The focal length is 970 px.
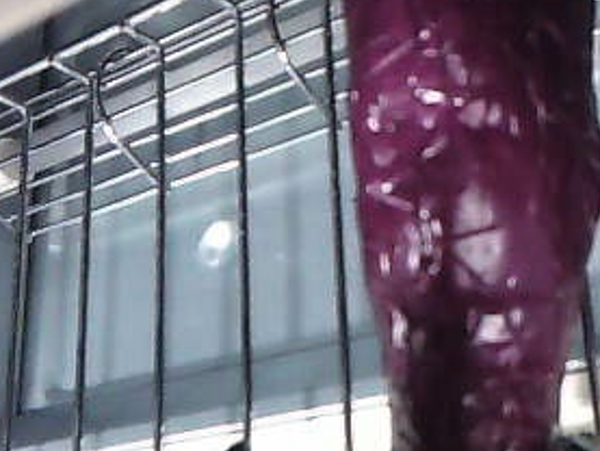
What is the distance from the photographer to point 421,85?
0.102 metres

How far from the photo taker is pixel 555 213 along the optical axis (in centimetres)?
10.5

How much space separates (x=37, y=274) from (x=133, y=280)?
0.141ft

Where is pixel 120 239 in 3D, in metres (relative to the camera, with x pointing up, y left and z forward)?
(-0.005, 0.055, 0.312)

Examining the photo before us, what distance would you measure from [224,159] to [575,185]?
0.191 meters

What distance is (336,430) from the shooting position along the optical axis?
22.5 cm

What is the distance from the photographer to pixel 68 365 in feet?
1.001

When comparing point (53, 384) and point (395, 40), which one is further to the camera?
point (53, 384)

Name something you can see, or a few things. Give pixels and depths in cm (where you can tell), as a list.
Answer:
- wire rack [159,302]
- eggplant [477,215]: 10.5 cm

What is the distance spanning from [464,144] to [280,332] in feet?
0.517

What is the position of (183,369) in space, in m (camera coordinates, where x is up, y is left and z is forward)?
(-0.040, 0.032, 0.275)

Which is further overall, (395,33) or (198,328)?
(198,328)

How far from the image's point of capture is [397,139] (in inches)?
4.14

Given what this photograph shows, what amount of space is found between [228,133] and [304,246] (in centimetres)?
4.7

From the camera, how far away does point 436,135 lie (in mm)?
104

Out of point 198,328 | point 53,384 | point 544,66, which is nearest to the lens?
point 544,66

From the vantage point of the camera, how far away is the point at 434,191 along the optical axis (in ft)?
0.347

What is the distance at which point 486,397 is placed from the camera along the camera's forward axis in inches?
4.33
